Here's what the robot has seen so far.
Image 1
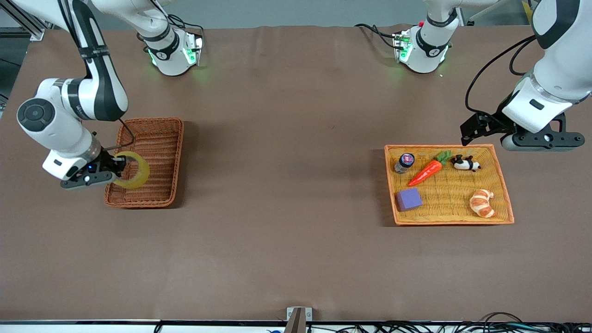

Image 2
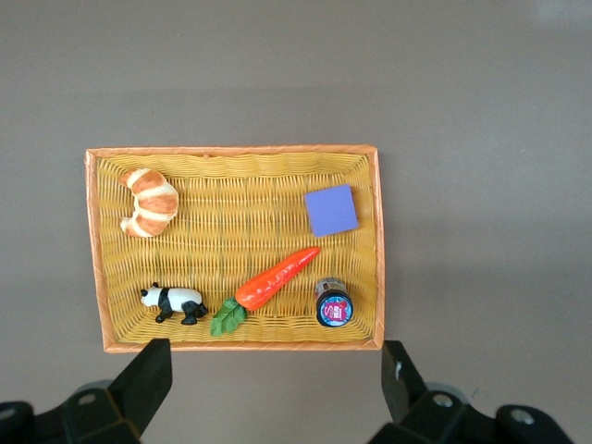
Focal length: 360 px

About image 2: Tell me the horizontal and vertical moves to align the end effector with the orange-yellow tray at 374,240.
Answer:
right: 0.114m, up: 0.013m
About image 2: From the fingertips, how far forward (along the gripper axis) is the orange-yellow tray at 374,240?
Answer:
0.329m
